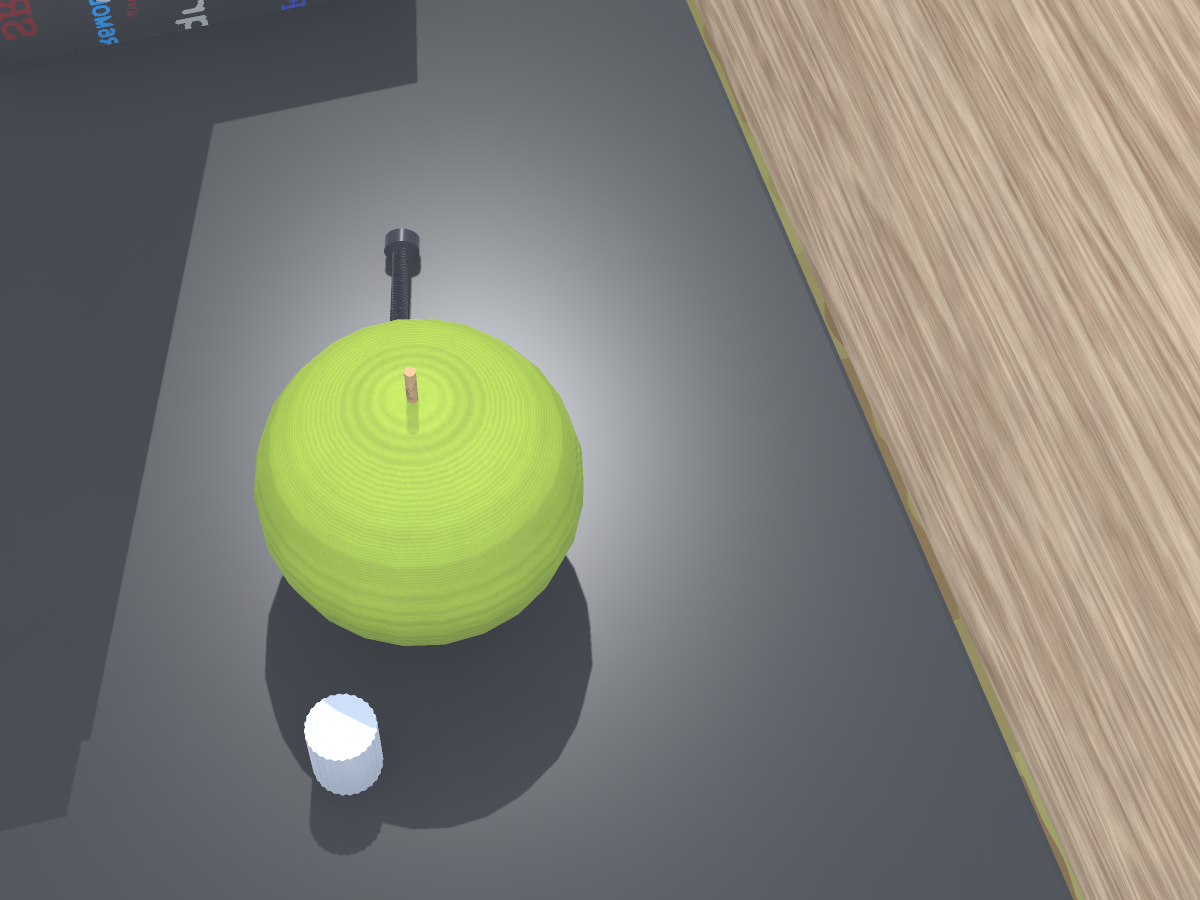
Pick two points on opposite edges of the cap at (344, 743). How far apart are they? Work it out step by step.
True size ≈ 1.6 cm
Endpoints: (308, 750), (379, 738)
Size in pixels = √((379 - 308)² + (750 - 738)²) = 72 px
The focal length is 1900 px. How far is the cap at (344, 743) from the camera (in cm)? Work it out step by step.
Distance = focal length · true size / size in pixels = 1900 · 1.6 / 72 = 42.2 cm
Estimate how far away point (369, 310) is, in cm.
50.5
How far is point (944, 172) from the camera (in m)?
1.351
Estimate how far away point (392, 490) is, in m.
0.400
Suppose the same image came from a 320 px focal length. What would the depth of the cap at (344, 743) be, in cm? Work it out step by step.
Distance = focal length · true size / size in pixels = 320 · 1.6 / 72 = 7.1 cm
